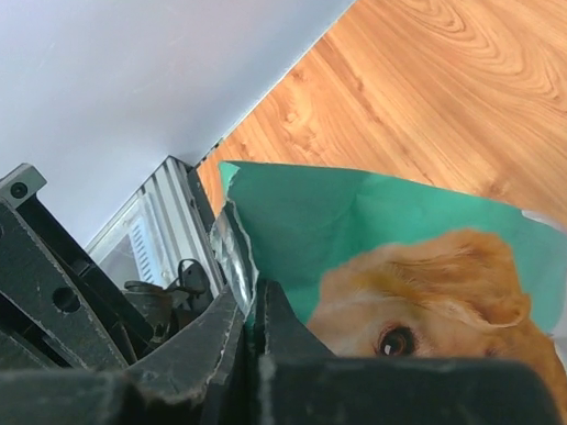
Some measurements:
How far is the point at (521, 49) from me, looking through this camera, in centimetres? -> Approx. 45.0 centimetres
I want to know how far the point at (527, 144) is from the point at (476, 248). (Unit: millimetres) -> Approx. 312 millimetres
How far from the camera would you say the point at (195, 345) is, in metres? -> Approx. 0.088 metres
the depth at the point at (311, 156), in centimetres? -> Approx. 57.6 centimetres
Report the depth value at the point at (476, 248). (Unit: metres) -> Approx. 0.158 metres
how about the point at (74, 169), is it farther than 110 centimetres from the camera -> Nope
